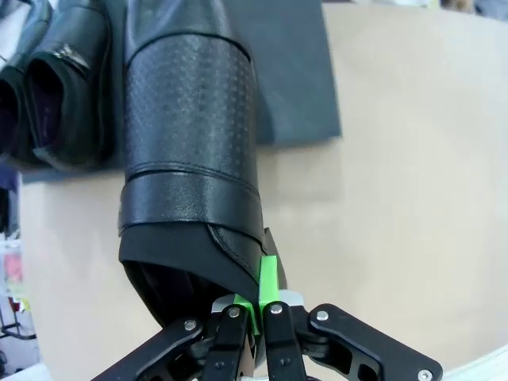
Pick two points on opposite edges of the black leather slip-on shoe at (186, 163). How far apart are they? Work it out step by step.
Physical size ≈ 5.8 cm
Opposite edges: (125, 163), (255, 163)
Size in the image = 255 - 125 = 130 px
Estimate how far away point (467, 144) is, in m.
0.345
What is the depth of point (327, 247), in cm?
35.3
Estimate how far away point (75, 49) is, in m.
0.241
